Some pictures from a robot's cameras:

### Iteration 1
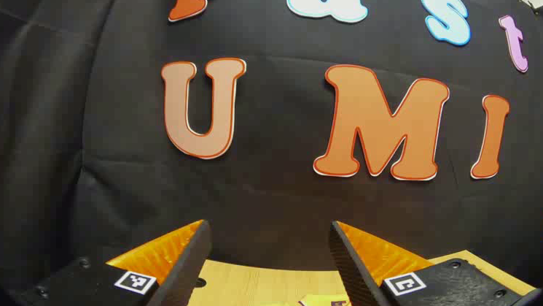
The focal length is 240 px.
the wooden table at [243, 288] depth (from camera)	55.0 cm
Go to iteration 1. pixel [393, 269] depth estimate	8.9 cm
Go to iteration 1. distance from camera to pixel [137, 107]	65.6 cm

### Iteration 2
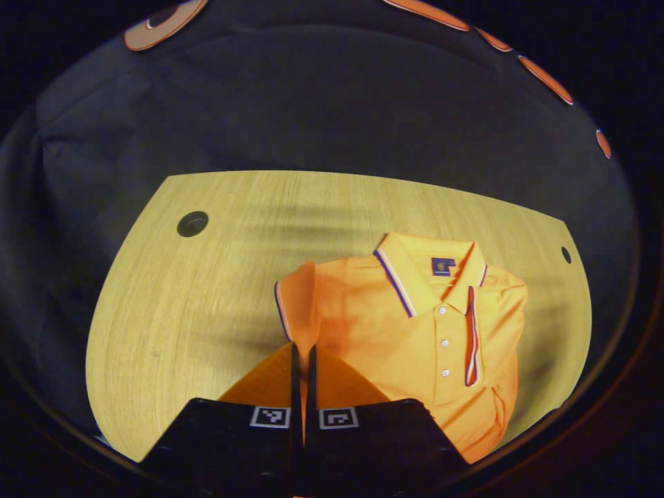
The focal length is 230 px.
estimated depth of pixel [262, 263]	27.3 cm
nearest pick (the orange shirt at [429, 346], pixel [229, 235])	the orange shirt at [429, 346]

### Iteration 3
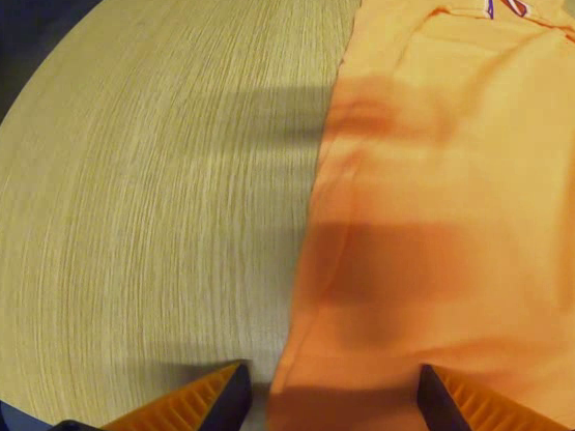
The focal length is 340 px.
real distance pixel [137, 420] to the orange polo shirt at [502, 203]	19.8 cm

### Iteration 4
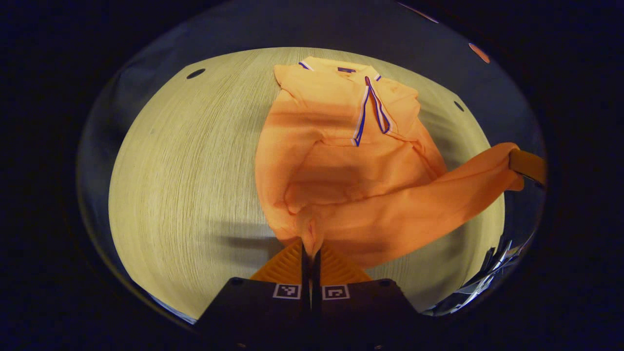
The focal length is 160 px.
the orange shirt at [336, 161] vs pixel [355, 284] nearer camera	pixel [355, 284]
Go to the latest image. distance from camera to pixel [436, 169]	18.3 cm

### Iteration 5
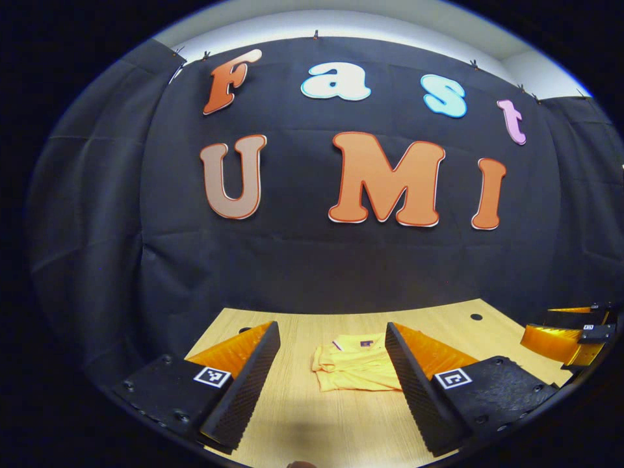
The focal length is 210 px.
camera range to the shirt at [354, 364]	43.3 cm
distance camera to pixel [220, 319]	64.9 cm
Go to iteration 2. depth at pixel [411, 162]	35.5 cm
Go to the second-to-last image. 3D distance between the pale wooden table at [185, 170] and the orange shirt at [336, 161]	20.4 cm
